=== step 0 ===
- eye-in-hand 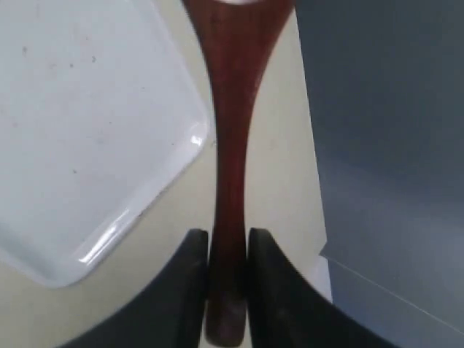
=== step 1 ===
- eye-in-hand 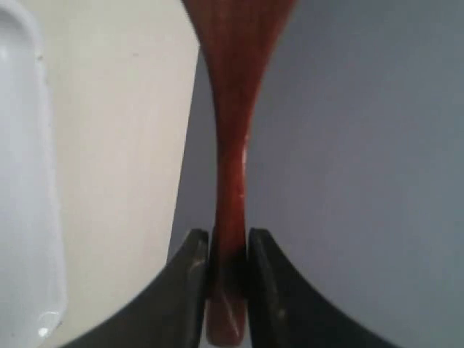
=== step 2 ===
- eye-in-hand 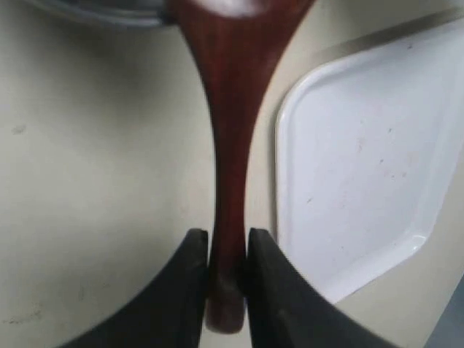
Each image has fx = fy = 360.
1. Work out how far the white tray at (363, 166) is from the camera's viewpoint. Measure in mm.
271 mm
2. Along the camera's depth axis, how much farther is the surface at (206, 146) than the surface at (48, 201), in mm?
27 mm
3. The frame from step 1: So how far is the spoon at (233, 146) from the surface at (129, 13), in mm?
207 mm
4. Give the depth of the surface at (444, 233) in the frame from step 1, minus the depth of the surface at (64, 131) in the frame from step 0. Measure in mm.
162 mm
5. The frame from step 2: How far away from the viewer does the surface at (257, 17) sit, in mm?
70 mm
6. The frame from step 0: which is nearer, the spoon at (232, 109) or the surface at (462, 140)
the spoon at (232, 109)
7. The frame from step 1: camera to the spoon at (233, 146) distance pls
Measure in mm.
91 mm
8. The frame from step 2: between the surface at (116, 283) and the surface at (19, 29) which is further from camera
the surface at (116, 283)
